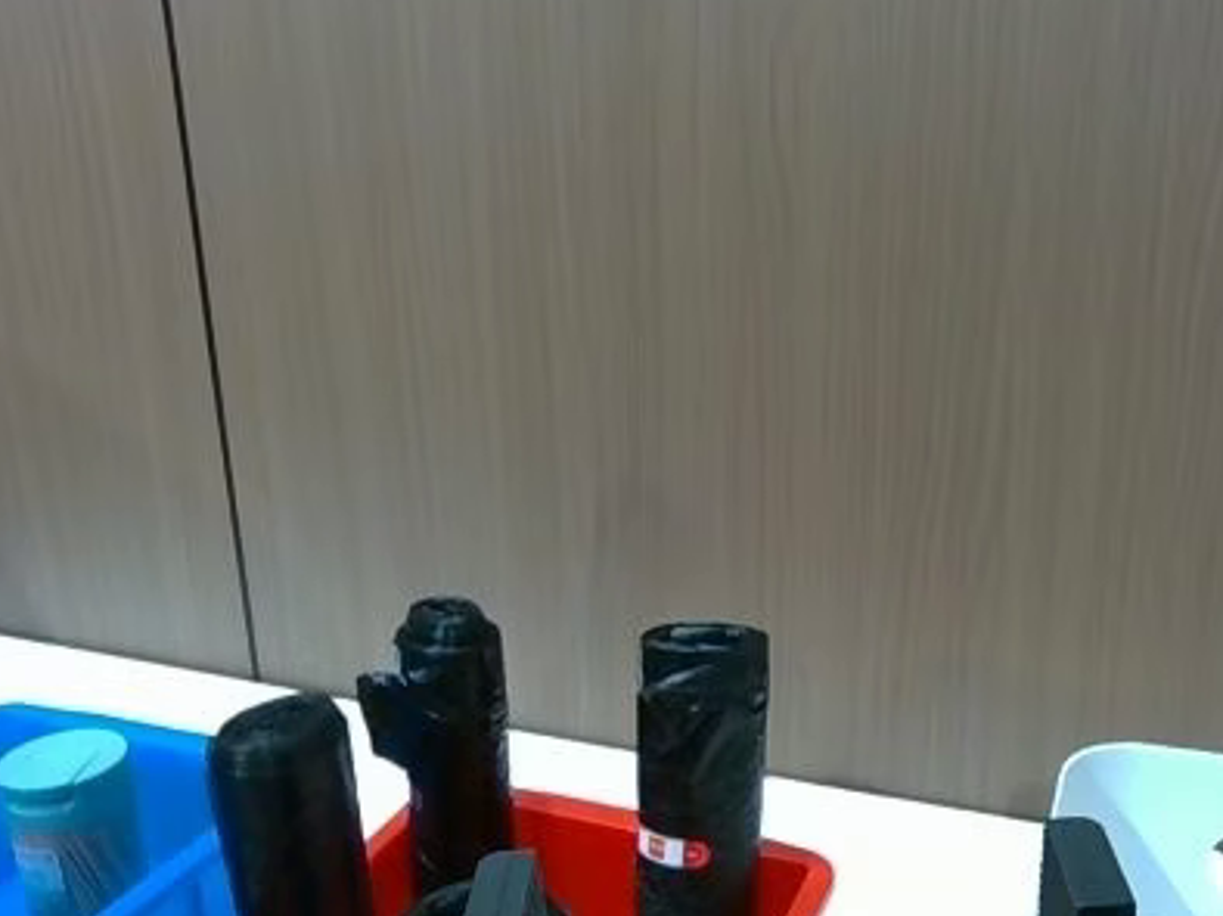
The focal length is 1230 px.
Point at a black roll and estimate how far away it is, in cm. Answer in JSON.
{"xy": [703, 672], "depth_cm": 41.8}
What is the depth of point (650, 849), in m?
0.435
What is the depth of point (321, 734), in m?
0.366
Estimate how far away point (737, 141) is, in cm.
56.4
